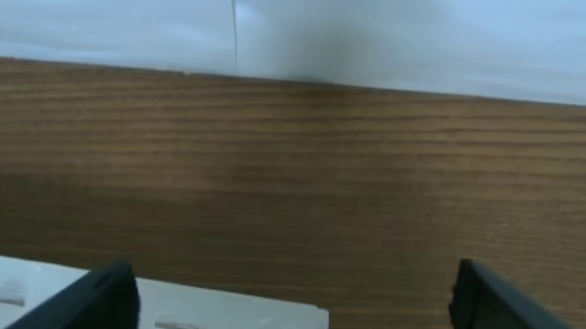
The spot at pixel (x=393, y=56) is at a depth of 0.28 m.
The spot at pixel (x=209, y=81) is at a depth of 0.30 m.
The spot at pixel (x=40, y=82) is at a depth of 0.30 m.
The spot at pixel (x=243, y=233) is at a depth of 0.26 m.
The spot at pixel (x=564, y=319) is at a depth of 0.24 m.
